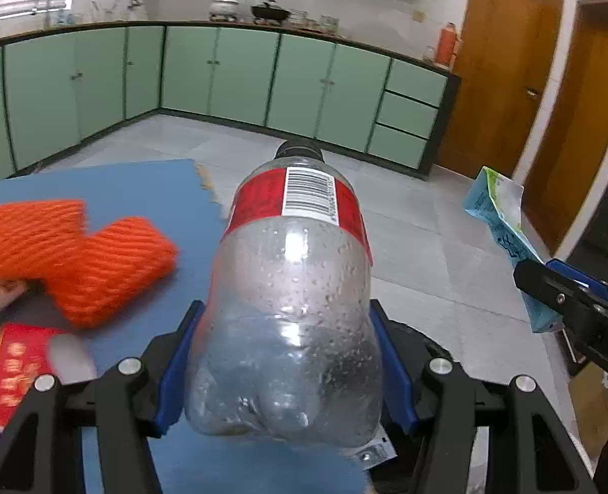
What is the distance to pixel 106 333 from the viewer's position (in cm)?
19.3

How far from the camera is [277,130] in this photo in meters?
2.061

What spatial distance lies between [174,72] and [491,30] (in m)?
2.543

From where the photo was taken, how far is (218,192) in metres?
1.362

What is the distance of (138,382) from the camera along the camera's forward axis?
67 mm

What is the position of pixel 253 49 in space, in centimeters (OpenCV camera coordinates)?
(-32.5, -131.4, 175.0)

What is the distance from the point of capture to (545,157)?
76.04 inches

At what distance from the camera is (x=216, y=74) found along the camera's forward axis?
1.901 meters

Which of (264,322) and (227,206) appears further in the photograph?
(227,206)

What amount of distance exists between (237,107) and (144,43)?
0.868 metres

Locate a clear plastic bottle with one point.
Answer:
(294,304)

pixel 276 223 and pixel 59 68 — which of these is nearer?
pixel 276 223

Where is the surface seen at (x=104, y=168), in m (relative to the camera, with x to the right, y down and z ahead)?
(-0.291, -0.113, 0.375)

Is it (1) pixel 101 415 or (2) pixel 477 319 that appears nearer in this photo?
(1) pixel 101 415

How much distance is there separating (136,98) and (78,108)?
57.4cm

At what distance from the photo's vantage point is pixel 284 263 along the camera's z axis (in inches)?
3.77

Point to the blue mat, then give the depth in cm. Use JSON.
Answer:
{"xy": [142, 198], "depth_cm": 33.2}

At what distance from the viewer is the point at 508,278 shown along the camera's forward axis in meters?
1.305

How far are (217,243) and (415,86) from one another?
1.871 metres
